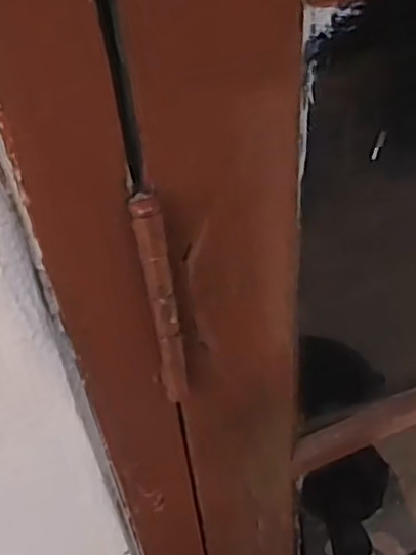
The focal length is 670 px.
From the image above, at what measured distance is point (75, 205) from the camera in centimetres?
24.1

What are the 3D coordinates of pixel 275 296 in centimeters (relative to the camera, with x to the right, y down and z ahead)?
(3.2, 0.9, 32.0)

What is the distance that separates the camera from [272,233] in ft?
0.97

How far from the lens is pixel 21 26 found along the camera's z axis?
0.671ft

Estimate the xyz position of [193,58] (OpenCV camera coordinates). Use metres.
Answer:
(-0.004, -0.071, 0.229)

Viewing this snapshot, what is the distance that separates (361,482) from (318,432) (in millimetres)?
332

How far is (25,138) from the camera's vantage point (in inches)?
8.77

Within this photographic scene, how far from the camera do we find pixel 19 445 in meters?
0.30

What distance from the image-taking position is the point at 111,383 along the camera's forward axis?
0.30 meters

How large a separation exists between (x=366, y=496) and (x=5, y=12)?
0.63 metres

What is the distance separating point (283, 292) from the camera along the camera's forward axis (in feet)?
1.06

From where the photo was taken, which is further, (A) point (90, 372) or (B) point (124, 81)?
(A) point (90, 372)

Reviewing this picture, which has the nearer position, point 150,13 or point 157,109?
point 150,13

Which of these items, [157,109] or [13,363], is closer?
[157,109]

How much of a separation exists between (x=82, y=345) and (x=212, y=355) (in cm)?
6.7

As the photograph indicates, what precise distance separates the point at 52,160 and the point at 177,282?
0.241ft

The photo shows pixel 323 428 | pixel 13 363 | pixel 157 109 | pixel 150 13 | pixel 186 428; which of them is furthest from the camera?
pixel 323 428

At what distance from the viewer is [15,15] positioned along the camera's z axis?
203 mm

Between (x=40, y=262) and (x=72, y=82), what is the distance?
67 millimetres

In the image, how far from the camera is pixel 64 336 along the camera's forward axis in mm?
277

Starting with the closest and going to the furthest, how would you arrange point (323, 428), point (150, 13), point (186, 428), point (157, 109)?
point (150, 13), point (157, 109), point (186, 428), point (323, 428)

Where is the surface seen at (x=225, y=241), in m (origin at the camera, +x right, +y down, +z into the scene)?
(0.008, -0.015, 0.284)
